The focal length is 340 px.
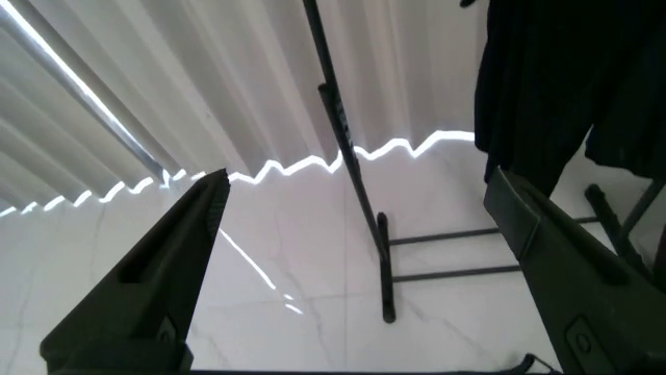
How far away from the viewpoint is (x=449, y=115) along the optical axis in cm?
146.1

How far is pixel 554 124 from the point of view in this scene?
0.599 meters

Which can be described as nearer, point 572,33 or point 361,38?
point 572,33

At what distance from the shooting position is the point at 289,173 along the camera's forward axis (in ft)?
5.125

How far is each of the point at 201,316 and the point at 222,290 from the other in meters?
0.112

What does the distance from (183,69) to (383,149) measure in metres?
0.878

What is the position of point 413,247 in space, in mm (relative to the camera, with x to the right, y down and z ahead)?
(297, 203, 1192)

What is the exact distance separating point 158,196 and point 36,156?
0.637 m

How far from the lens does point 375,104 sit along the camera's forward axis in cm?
143.5

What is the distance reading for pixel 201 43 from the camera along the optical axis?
1.221 m

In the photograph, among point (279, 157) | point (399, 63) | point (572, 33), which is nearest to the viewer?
point (572, 33)

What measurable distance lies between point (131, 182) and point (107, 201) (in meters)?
0.155

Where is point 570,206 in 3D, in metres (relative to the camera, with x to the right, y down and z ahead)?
(0.818, 0.057, 1.129)

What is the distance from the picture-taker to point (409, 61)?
1.278 meters

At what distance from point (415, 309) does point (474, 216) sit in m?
0.404

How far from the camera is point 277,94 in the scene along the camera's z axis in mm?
1402

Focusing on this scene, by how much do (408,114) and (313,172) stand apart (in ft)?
1.590

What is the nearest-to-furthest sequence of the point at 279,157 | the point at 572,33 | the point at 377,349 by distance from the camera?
the point at 572,33 < the point at 377,349 < the point at 279,157

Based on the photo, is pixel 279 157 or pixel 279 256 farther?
pixel 279 157

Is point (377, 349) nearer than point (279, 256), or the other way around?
point (377, 349)

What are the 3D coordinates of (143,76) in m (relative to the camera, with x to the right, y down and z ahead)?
(-0.735, -0.447, 1.317)

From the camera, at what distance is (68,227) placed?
171.5 cm

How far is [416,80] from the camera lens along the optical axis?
1.338 m
